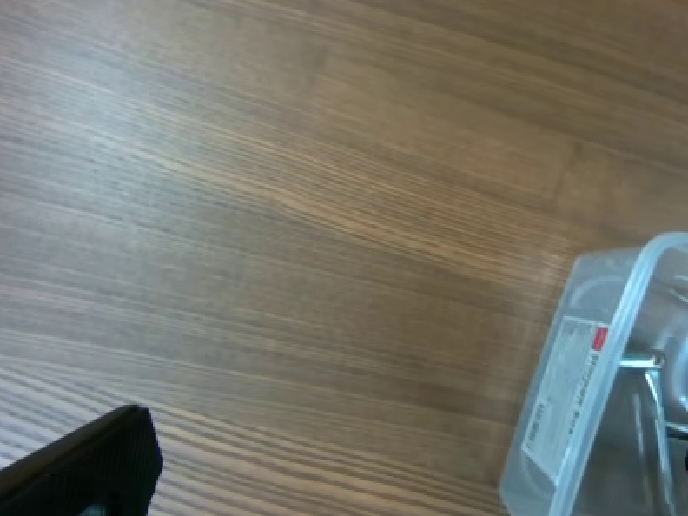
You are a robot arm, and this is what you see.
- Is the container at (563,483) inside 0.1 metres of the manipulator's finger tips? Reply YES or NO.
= NO
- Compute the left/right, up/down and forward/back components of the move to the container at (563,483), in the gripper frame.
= right 0.062 metres; down 0.139 metres; forward 0.107 metres
